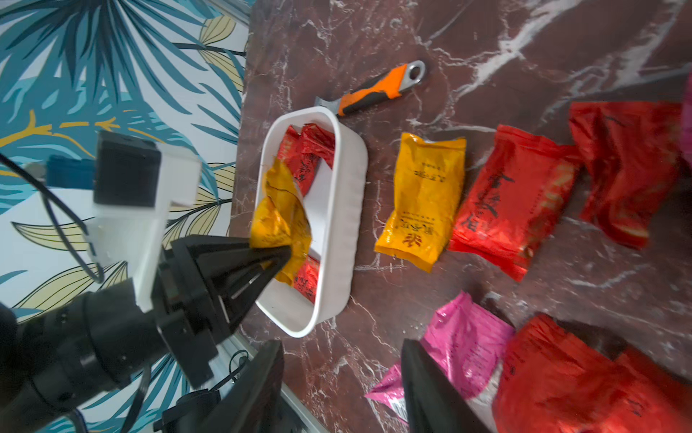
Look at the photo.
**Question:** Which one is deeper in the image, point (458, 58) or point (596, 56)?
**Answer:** point (458, 58)

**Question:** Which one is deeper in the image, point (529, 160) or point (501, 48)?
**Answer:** point (501, 48)

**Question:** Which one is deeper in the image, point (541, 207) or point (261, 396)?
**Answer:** point (541, 207)

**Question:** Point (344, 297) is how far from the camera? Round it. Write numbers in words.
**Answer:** twenty-nine centimetres

